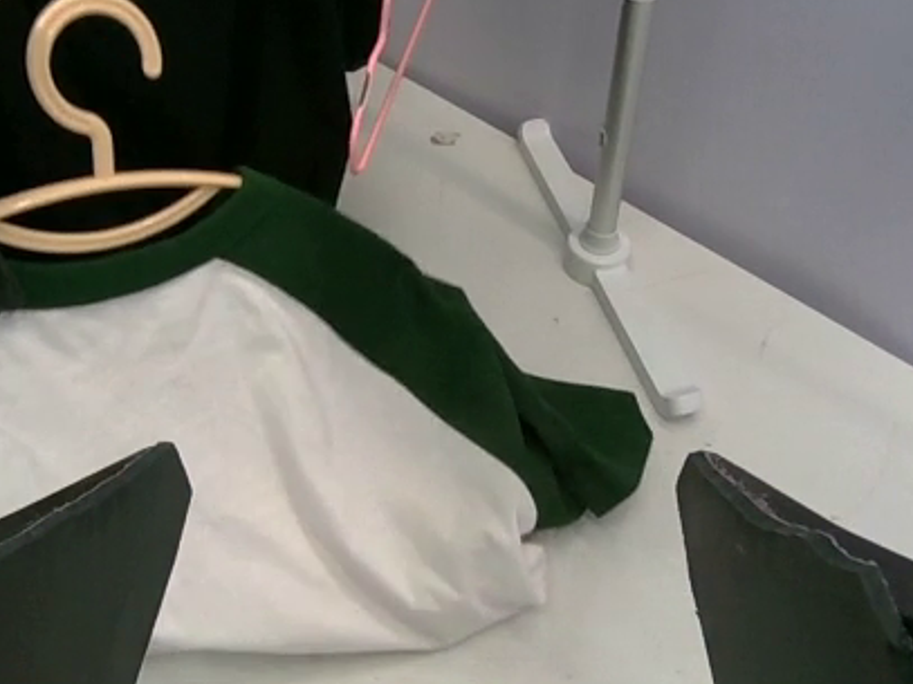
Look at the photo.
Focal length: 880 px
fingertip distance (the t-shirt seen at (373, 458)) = 39.7 cm
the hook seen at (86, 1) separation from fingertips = 41.8 cm
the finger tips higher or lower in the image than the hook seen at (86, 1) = lower
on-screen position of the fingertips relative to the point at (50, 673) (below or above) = above
